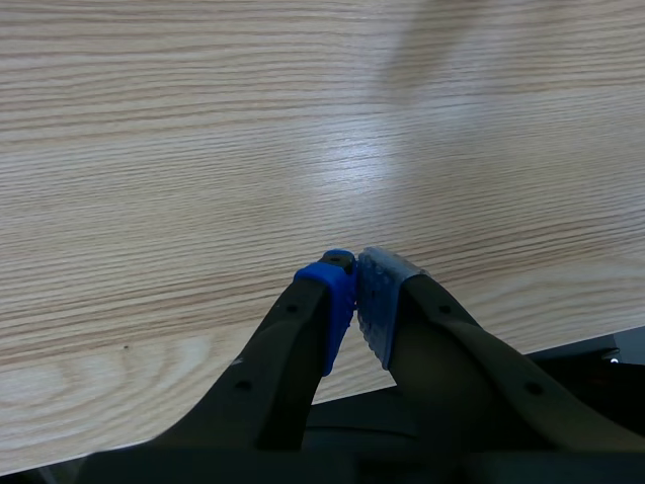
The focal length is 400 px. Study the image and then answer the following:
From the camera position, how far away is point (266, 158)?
17.6 cm

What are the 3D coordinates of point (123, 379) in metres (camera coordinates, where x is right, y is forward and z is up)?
(-0.076, 0.150, -0.052)

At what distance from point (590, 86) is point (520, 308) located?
127 mm

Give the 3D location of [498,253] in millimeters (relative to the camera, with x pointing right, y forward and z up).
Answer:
(81, 181, -5)

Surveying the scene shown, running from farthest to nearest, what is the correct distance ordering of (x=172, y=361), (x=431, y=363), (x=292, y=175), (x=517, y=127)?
(x=517, y=127)
(x=292, y=175)
(x=172, y=361)
(x=431, y=363)

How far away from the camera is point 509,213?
18.6 centimetres

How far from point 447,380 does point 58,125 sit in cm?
17.9

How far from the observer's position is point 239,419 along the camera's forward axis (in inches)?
2.49

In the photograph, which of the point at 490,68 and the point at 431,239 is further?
the point at 490,68

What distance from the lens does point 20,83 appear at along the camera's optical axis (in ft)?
0.554

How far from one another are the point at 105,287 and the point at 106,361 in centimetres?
2.9

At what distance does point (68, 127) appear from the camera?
16.8cm

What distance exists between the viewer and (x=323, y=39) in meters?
0.193

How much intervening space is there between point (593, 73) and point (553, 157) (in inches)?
2.28

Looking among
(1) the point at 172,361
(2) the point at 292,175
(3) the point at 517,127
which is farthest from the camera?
(3) the point at 517,127

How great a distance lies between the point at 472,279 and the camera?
6.96 inches

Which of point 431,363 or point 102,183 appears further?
point 102,183

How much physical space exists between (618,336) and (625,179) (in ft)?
0.260

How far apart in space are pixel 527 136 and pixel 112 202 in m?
0.194

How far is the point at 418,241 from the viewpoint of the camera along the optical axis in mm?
177

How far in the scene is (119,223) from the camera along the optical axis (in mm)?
162

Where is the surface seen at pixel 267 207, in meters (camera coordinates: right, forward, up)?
(-0.023, 0.172, 0.015)
